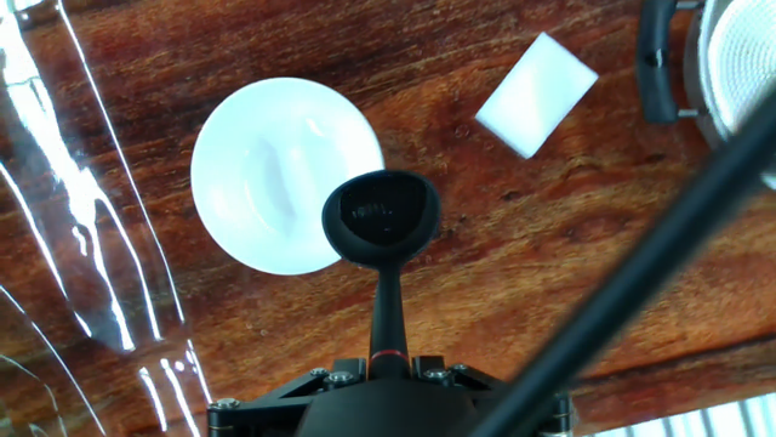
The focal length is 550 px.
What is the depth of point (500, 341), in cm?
59.3
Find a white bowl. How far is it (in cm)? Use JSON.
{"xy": [286, 141], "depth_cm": 58.0}
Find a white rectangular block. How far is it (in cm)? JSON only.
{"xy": [548, 80], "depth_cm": 53.7}
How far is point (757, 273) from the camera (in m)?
0.565
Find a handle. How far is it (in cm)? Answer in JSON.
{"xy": [658, 103], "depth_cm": 45.8}
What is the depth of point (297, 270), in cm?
52.3
